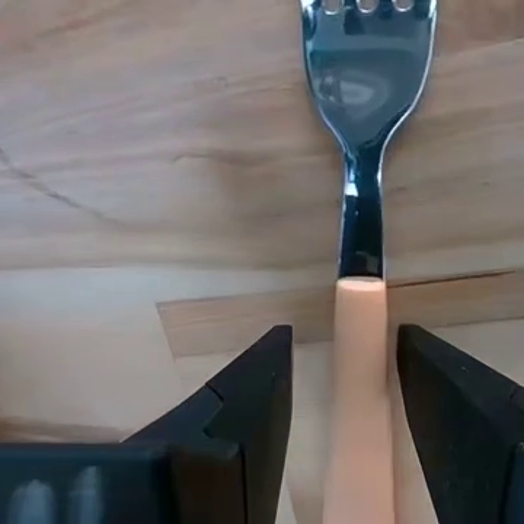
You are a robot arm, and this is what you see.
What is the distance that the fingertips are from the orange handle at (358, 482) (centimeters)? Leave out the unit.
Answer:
3.7
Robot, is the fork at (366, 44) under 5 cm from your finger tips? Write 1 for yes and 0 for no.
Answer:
0
